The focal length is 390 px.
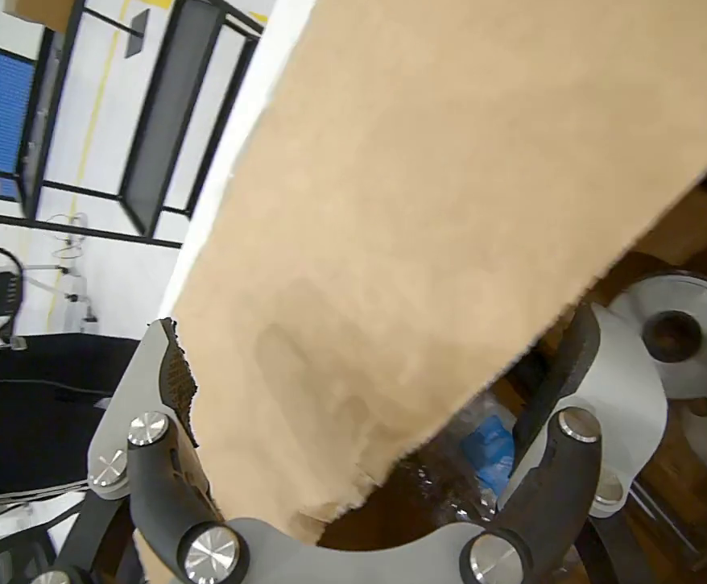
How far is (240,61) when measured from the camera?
1489 mm

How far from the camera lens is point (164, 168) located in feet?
4.183

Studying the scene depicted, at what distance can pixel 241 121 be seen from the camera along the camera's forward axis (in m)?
0.425

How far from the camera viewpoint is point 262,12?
1565 millimetres

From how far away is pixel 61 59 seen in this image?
99.6 cm

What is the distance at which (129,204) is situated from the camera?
56.88 inches
